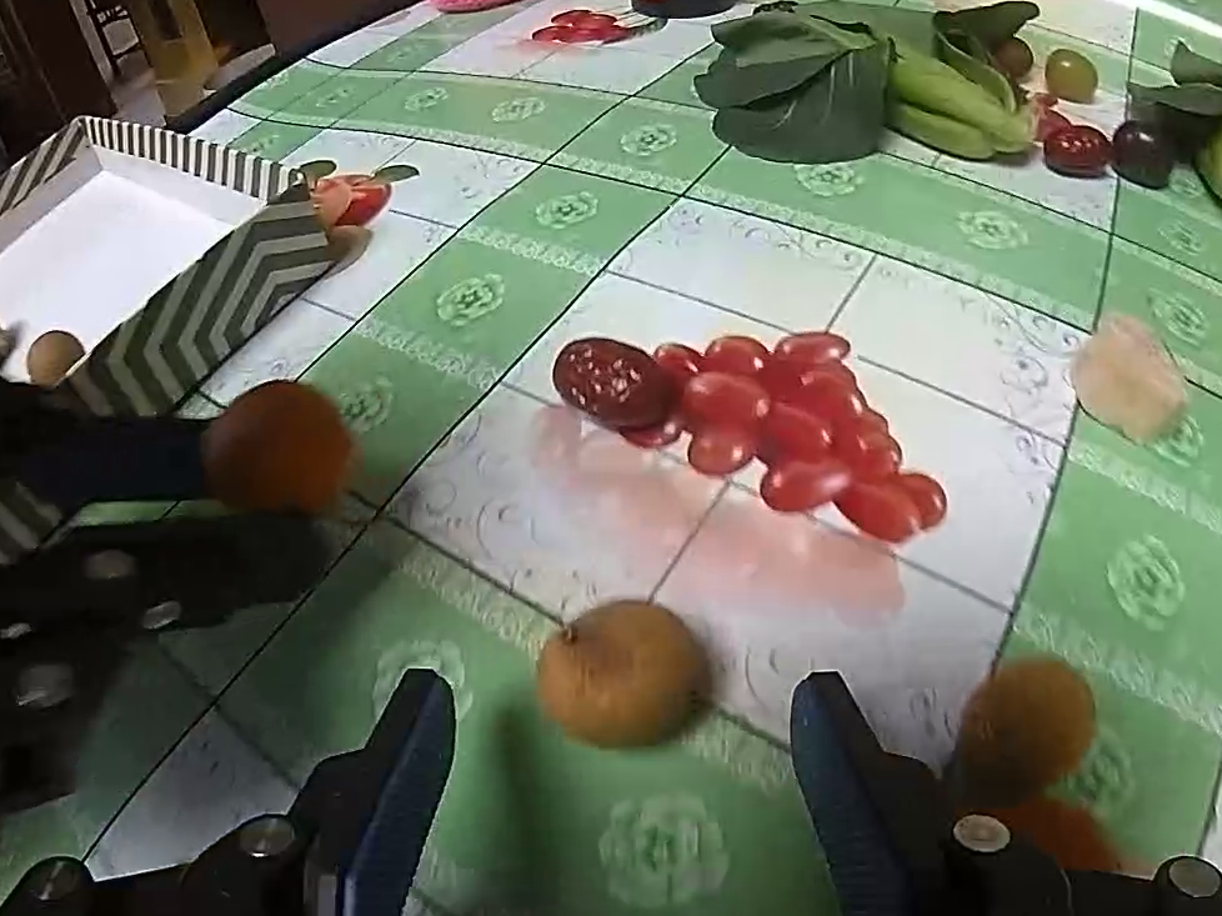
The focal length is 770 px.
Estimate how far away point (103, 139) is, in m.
0.290
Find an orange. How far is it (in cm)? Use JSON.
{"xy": [275, 449], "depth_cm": 13.4}
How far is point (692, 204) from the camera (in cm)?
23.4
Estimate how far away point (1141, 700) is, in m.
0.125
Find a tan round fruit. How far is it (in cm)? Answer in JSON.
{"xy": [622, 675], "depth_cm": 12.1}
